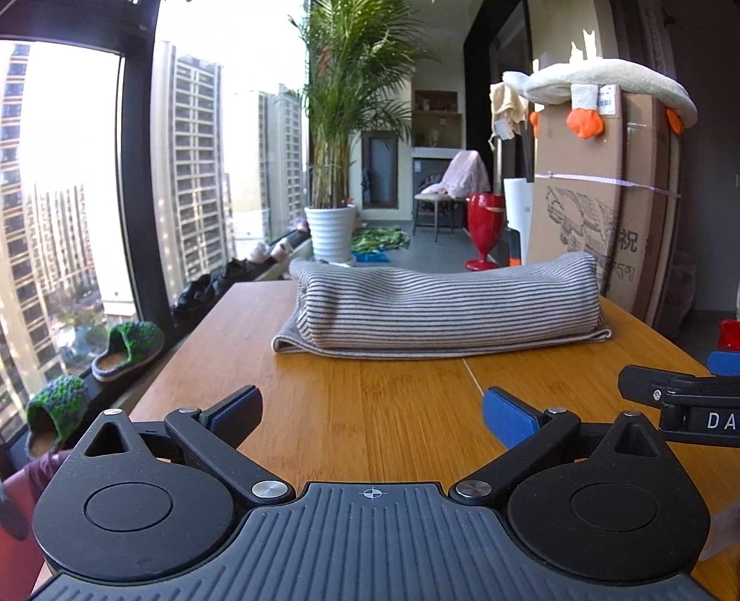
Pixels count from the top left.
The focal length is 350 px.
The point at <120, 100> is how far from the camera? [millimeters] The camera is 644 millimeters from the point at <120, 100>.
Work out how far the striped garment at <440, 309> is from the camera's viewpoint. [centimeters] 28 centimeters or so.
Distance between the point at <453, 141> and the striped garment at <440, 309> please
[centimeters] Straight line: 422 centimeters.
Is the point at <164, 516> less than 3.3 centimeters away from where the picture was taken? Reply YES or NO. NO
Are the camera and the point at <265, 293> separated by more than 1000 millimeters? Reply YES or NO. NO
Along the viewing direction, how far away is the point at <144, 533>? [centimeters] Its depth is about 4 centimeters.
